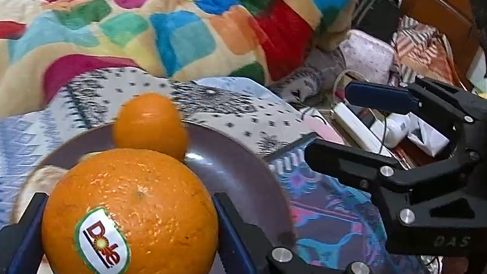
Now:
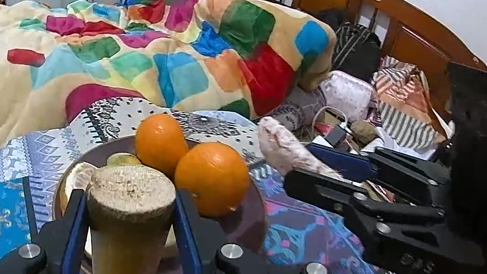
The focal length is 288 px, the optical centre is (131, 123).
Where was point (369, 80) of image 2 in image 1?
[390, 41]
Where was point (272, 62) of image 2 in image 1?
[287, 20]
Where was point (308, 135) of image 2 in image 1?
[328, 101]
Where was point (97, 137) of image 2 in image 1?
[79, 120]
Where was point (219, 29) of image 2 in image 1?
out of view
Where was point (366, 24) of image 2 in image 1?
out of view
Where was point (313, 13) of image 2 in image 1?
out of view
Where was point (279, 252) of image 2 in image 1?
out of view
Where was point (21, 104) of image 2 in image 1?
out of view
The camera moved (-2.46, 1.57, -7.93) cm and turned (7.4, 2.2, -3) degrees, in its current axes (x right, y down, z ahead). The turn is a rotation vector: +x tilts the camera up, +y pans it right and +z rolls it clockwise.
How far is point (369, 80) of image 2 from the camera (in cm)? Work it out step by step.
Same point in image 1: (390, 41)
Lens distortion: too large to triangulate
Estimated depth ~ 79.5 cm
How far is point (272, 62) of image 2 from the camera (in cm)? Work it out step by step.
Same point in image 1: (287, 20)
Lens distortion: too large to triangulate
Estimated depth ~ 60.3 cm
